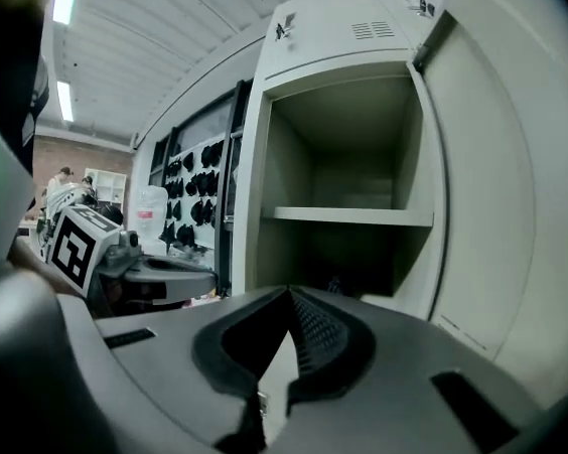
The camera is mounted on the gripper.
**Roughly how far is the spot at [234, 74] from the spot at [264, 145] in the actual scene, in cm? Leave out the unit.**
176.7

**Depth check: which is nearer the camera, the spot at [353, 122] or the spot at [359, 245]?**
spot at [353, 122]

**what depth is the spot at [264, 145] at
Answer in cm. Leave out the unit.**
23.5

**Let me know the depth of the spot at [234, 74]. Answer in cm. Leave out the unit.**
111.2

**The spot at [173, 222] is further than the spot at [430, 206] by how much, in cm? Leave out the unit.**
162.7

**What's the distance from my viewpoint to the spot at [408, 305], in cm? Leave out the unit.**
20.6

